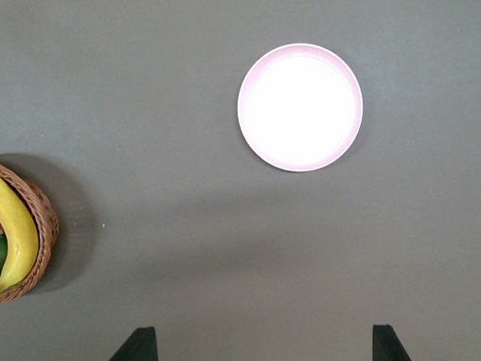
Edge to edge, the pink plate at (x=300, y=106) spans 196 mm.
The pink plate at (x=300, y=106) appears at a camera distance of 584 mm.
